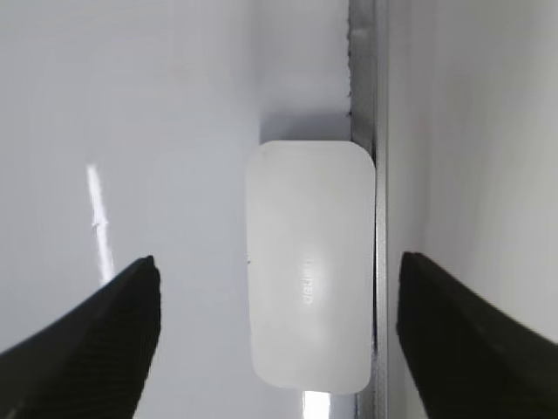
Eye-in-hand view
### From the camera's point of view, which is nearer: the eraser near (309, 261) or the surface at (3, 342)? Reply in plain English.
The eraser near (309, 261), by the look of it.

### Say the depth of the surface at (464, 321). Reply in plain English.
The surface at (464, 321) sits about 8.4 centimeters away.

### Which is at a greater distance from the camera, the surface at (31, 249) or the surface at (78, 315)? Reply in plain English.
The surface at (31, 249) is deeper.

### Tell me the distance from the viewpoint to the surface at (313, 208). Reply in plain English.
20.9 centimeters.

